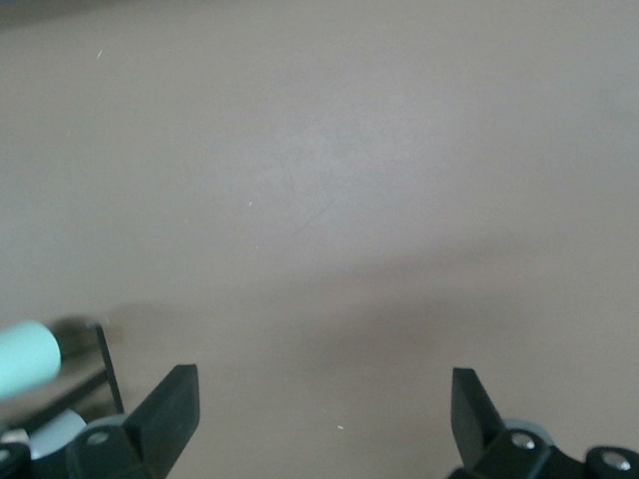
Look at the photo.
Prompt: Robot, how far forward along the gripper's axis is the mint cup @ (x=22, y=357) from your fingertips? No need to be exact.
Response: about 27 centimeters

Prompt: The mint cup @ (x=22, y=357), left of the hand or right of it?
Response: left

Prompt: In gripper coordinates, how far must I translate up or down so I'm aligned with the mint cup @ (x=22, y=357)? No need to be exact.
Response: down 11 centimeters

